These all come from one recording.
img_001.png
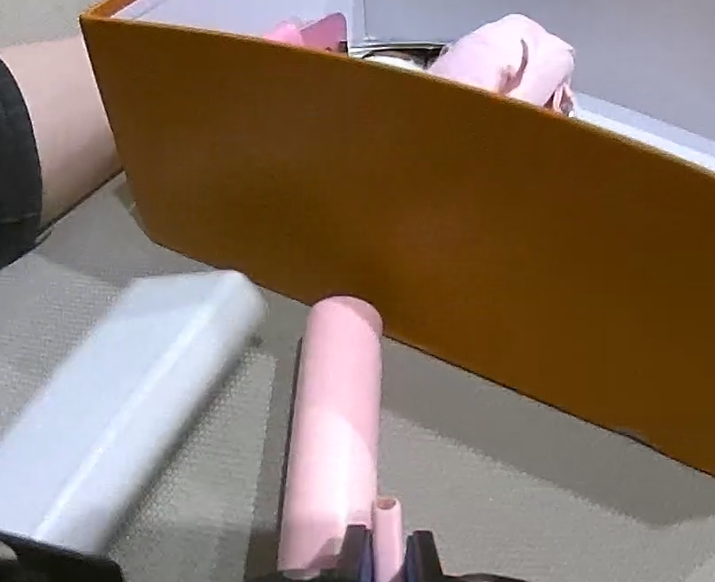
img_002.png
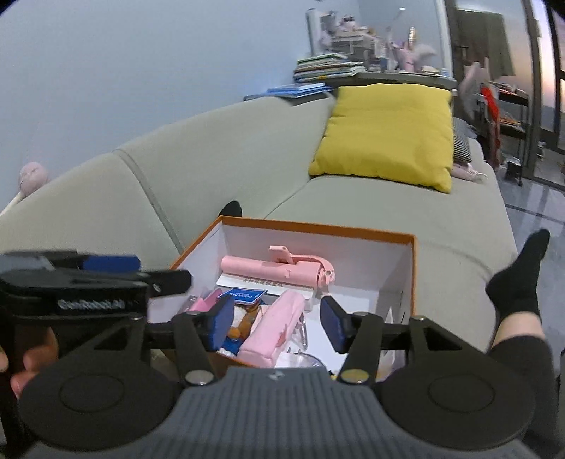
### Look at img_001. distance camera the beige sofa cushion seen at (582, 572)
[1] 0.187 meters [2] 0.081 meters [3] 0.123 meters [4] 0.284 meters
1

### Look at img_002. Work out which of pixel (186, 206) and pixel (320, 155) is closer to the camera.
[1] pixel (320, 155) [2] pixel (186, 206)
2

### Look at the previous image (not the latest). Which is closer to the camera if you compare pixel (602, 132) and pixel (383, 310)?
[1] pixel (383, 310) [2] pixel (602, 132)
2

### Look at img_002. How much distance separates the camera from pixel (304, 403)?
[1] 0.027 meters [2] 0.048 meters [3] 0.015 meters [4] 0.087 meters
2

